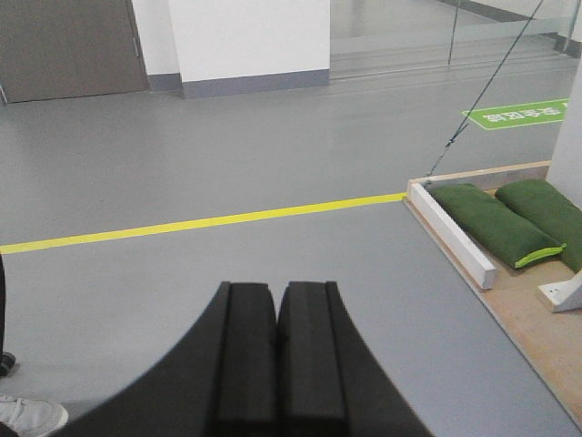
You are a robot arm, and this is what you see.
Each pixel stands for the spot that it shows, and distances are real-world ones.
How far from the point at [35, 254] is the point at [555, 344]? Tell me briefly. -> Best guess: 1.63 m.
Taking depth into account, what's the distance between the point at [169, 332] and the point at [289, 157]? Tell me briefly. -> Looks like 1.09 m.
Check if the point at [69, 254] is closer to camera than the point at [538, 153]. -> yes
distance camera the point at [35, 254]
Tell me briefly. -> About 1.60 m from the camera.
What's the depth of the point at [219, 122] in this frame? Tell me briefly. -> Looks like 2.53 m.
Compare the point at [289, 157] with the point at [169, 332]: which one is closer to the camera? Tell me briefly. -> Should be the point at [169, 332].
How far off is the point at [555, 344] from whoever took this picture? Tell me briefly. -> Roughly 1.14 m from the viewpoint.
